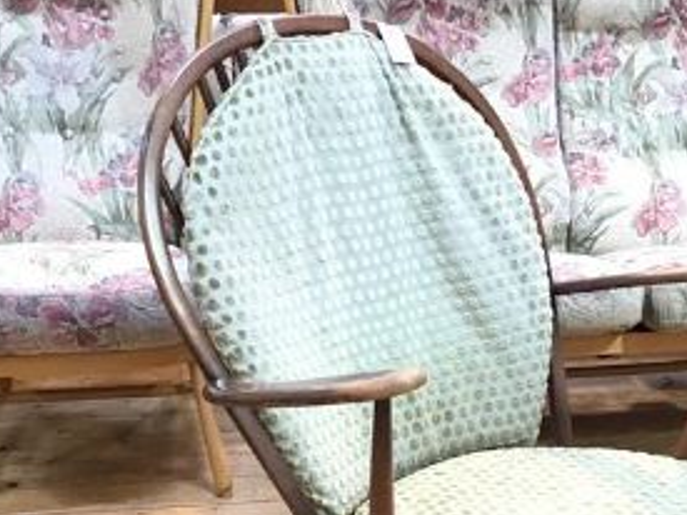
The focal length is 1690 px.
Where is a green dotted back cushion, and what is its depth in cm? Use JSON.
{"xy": [365, 256], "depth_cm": 206.1}
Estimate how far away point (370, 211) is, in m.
2.070
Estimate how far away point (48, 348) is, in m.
2.654
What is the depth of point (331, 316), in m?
2.017
